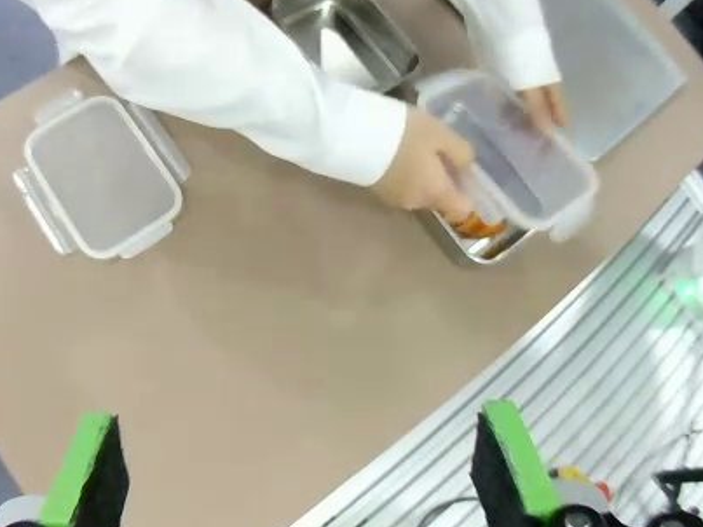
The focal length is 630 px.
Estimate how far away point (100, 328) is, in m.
0.651
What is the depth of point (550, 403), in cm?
84.1
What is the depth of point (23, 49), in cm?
165.7
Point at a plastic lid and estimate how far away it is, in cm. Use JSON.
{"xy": [109, 185], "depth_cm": 69.4}
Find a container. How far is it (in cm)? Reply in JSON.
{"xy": [344, 34], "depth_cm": 80.5}
